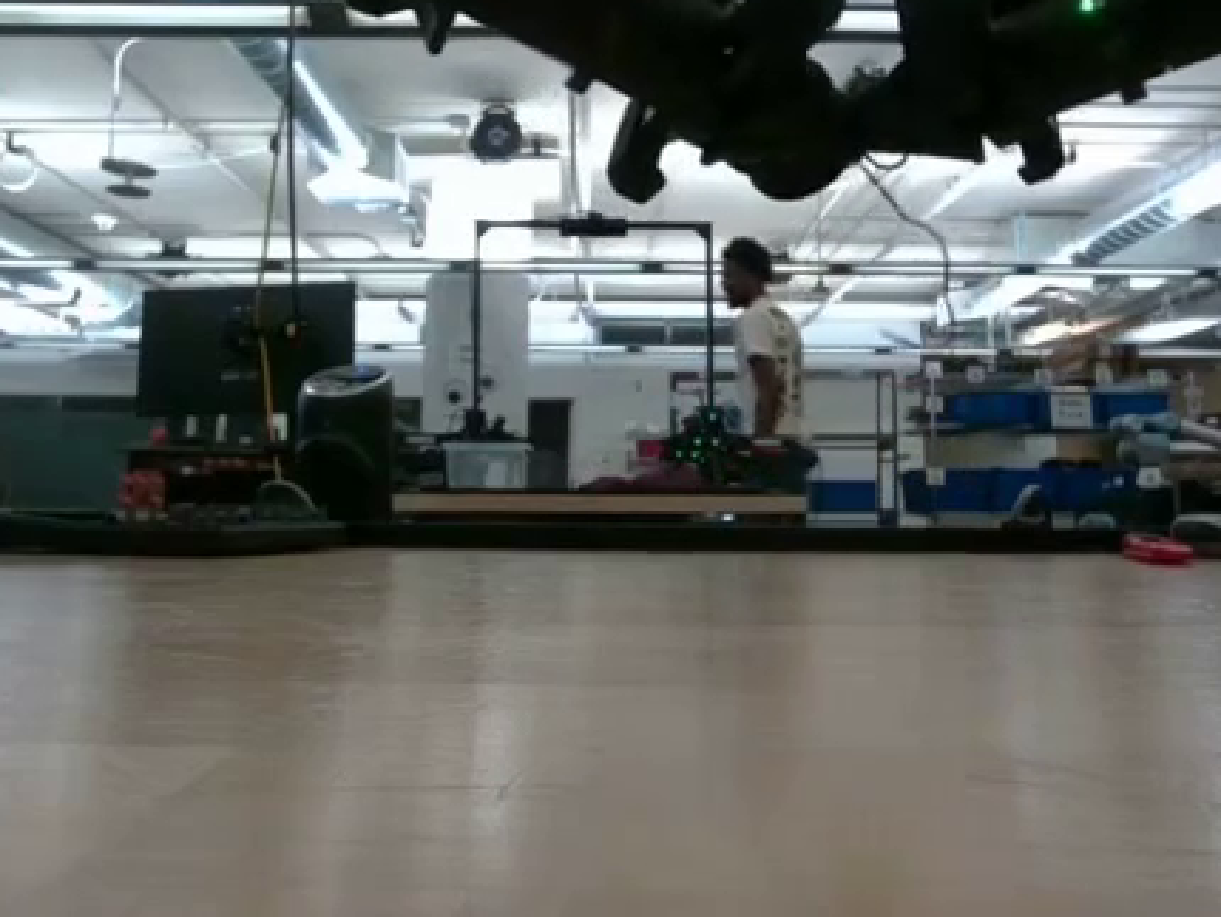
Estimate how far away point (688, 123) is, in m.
0.44
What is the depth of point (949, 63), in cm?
37.6
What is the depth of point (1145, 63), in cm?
40.0
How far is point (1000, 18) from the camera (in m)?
0.42
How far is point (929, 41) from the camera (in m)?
0.37
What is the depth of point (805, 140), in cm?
45.0
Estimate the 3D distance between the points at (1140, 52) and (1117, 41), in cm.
1.2
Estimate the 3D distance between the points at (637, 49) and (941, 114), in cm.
14.4
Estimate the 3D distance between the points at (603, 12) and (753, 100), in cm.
7.8
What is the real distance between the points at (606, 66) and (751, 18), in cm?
7.3
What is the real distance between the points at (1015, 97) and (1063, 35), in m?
0.03
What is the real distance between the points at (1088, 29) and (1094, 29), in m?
0.002
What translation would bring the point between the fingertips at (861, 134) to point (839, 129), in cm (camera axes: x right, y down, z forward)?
-1.6, 0.2, -1.7
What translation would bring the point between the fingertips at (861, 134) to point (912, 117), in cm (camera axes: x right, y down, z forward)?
2.2, -0.6, -0.9
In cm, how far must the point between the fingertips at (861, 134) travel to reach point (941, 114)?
4.3
